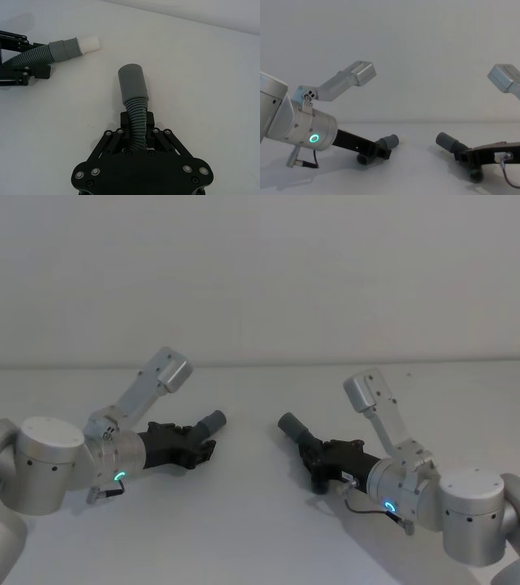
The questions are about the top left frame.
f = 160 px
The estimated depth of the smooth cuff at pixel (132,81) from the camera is 0.166m.
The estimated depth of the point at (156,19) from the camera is 0.230m.
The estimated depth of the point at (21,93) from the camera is 0.182m.
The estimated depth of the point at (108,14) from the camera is 0.241m.
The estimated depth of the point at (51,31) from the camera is 0.231m.
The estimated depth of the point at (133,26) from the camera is 0.225m.
